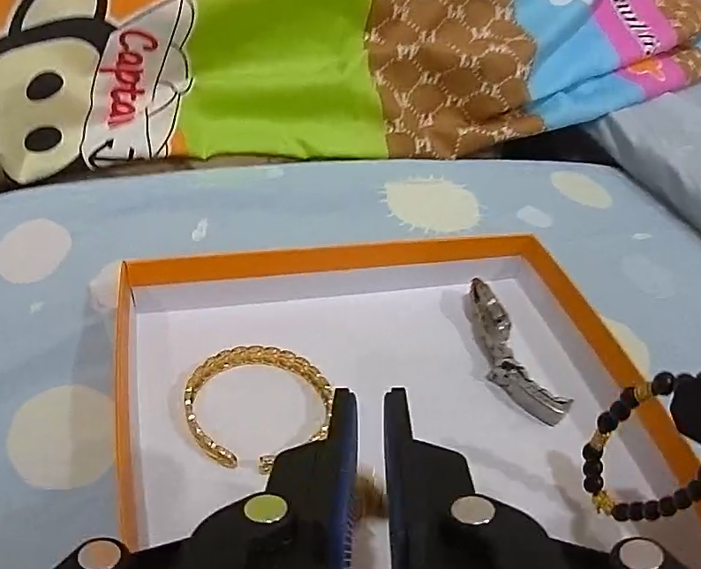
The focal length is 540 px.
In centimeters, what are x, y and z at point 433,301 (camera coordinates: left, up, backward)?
(-4.2, -0.8, -26.9)

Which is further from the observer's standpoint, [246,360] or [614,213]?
[614,213]

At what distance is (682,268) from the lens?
0.328 m

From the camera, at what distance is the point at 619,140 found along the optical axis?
1.377 feet

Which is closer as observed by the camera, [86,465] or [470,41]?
[86,465]

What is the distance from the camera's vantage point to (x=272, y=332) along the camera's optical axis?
0.238m

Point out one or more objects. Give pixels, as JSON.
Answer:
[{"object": "black bead bracelet", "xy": [635, 458]}]

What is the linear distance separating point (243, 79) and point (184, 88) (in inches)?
1.66

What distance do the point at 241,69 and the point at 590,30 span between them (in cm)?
33.7

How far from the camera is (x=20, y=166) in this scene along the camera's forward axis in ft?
0.985

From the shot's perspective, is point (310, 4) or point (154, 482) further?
point (310, 4)

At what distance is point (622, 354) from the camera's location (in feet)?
0.716

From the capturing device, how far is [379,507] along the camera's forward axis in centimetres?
18.3

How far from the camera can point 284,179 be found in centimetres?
33.7

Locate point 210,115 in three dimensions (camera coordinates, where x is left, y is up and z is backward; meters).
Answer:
(0.097, 0.116, -0.353)

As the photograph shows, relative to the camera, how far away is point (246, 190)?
0.323m

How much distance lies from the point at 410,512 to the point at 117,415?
0.400ft

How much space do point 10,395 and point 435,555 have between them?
0.194 m
